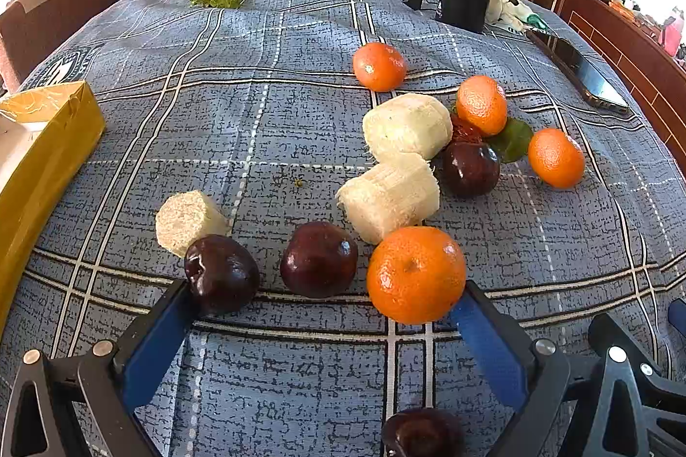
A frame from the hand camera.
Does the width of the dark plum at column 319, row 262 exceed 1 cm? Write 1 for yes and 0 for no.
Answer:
1
